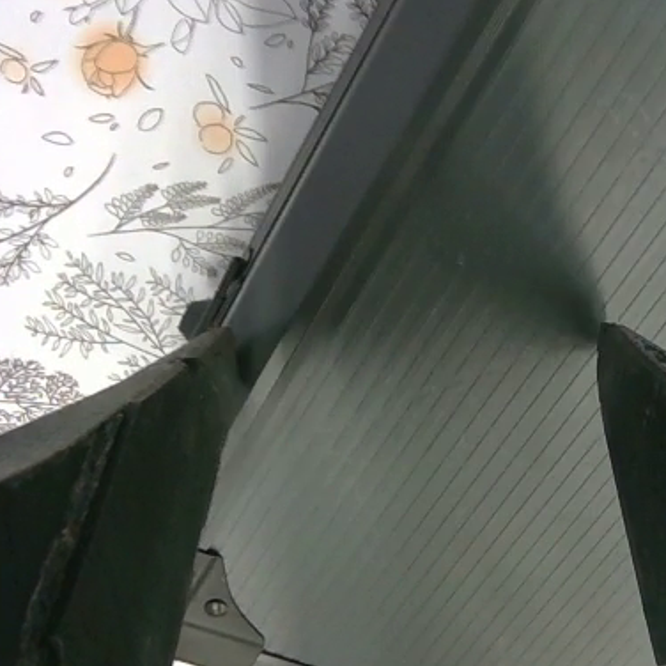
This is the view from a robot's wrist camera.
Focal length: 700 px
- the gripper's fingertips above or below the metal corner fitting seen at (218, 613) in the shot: above
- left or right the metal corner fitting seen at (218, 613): left
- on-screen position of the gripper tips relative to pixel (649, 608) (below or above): above
